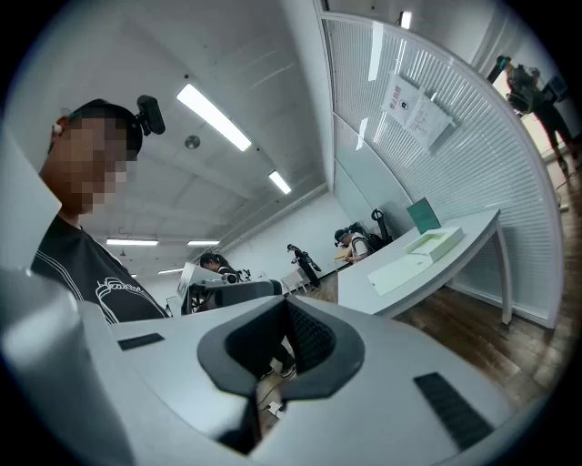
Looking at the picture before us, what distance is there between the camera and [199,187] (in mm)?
3253

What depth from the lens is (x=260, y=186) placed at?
4490 millimetres

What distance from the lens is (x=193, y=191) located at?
127.87 inches

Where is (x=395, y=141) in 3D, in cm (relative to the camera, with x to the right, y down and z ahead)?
(90.4, -75.5, 88.2)

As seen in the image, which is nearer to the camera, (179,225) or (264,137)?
(264,137)

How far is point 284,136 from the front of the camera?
121.67 inches

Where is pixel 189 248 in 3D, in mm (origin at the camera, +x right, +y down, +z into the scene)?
(-4249, 808, 5132)

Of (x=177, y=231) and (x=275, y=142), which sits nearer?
(x=275, y=142)

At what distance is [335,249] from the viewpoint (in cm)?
471.7

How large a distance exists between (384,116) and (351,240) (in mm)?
1574

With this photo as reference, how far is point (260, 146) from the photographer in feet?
10.11

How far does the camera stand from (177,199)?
123.42 inches

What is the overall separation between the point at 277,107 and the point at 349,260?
3242mm

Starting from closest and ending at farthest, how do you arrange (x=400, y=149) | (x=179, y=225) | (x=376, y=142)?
(x=400, y=149), (x=376, y=142), (x=179, y=225)

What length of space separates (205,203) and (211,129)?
2319mm

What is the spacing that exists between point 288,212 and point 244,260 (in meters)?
2.75

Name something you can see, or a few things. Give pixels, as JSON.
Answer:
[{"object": "file", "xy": [417, 255]}]

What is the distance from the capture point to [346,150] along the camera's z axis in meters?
1.83
